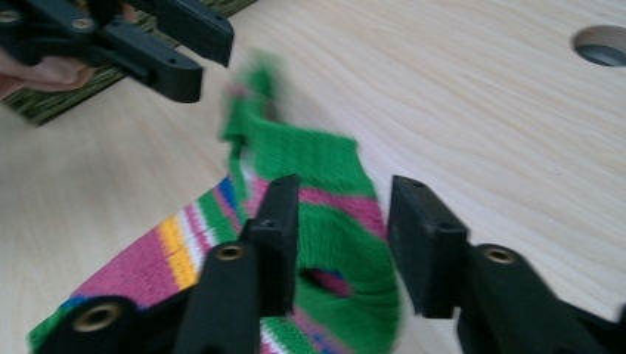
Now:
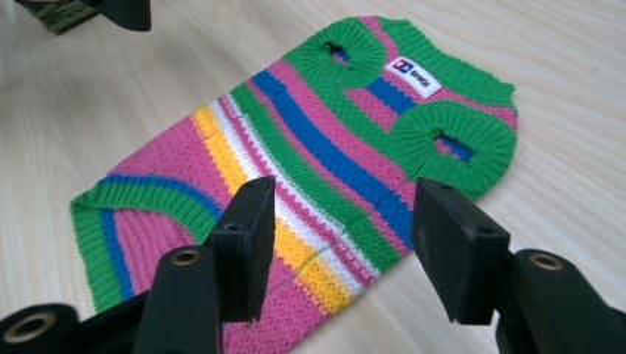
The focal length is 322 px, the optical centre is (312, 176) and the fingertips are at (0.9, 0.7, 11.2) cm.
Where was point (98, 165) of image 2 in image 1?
[66, 277]
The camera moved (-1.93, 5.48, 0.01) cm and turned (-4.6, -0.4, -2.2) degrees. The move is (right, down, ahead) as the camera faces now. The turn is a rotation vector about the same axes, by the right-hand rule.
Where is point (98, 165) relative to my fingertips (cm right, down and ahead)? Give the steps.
Same point in image 1: (66, 277)
Lens distortion: small
Corrected for the turn = (66, 277) rotated by (4.6, 0.4, 2.2) degrees = (71, 240)
Parallax in y = 240 - 165 = 75 px
Pixels from centre = 240 - 176 = 64 px
Depth = (focal length * move down - pixels from centre * move ahead) / parallax = (322 * 5.48 - 64 * 0.01) / 75 = (1764.56 - 0.64) / 75 = 1763.92 / 75 = 23.5 cm
Right of the camera: about -15.8 cm
Down from the camera: about -0.8 cm
From the fingertips = (right, down, depth) - fingertips = (-15.8, -0.8, 23.5) - (0.9, 0.7, 11.2) = (-16.7, -1.5, 12.3) cm
Would the fingertips close on that exact spot? no
